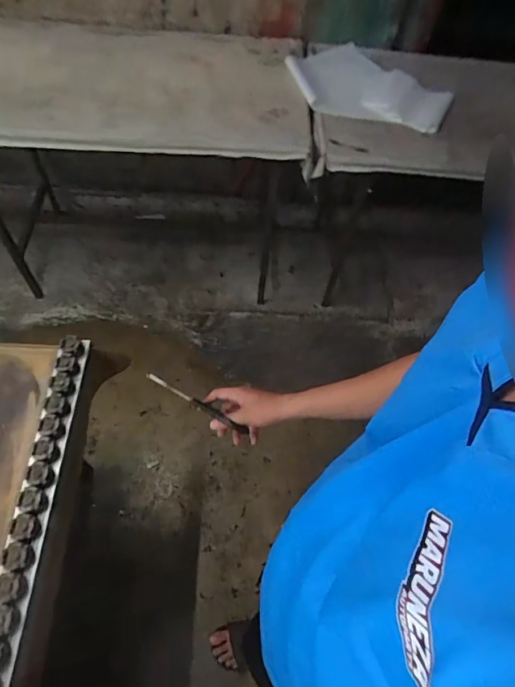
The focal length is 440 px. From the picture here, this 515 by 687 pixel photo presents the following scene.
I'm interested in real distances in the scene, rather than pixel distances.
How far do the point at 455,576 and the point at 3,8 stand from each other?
234.0 cm

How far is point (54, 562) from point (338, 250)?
1551 mm

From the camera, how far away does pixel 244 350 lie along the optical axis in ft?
5.746

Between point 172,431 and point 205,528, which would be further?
point 172,431

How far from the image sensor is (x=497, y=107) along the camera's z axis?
1.270m

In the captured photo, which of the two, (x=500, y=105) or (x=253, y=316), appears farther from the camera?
(x=253, y=316)

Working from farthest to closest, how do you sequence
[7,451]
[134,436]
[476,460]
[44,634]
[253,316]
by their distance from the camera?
1. [253,316]
2. [134,436]
3. [44,634]
4. [7,451]
5. [476,460]

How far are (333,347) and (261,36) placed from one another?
43.59 inches

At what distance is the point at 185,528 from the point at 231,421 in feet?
2.881

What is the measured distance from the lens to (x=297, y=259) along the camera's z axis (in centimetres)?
188.3

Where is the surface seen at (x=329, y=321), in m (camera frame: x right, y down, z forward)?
(0.302, -0.092, 1.854)

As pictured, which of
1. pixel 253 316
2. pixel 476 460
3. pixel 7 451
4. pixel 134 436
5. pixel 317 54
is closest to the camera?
pixel 476 460

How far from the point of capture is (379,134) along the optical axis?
47.05 inches

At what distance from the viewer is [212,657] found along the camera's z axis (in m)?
1.260

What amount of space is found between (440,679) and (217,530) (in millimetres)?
1334

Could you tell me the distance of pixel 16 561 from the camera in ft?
1.960

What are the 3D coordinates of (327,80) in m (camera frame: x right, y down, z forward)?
(0.204, -0.763, 1.281)

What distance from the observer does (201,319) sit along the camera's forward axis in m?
1.931

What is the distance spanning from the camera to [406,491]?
289 mm

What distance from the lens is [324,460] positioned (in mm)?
1534

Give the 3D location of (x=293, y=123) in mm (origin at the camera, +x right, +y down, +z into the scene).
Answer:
(103, -627, 1256)

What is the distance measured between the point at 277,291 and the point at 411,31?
38.04 inches

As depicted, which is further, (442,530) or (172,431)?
(172,431)
